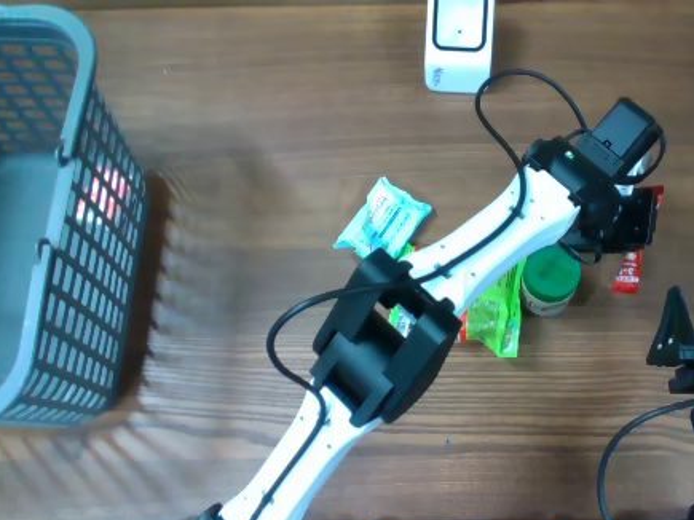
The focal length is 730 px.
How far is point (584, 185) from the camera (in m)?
0.644
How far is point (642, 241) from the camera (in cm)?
78.6
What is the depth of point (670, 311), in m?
0.728
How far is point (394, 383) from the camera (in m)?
0.561
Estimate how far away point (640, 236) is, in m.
0.788
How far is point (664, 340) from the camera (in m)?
0.728
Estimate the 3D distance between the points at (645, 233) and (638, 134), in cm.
13.2
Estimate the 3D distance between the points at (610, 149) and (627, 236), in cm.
13.1
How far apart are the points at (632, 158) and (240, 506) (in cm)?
50.0
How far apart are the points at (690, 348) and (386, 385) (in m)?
0.292
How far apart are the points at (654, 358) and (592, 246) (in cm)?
16.5
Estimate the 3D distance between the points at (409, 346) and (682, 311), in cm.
30.2
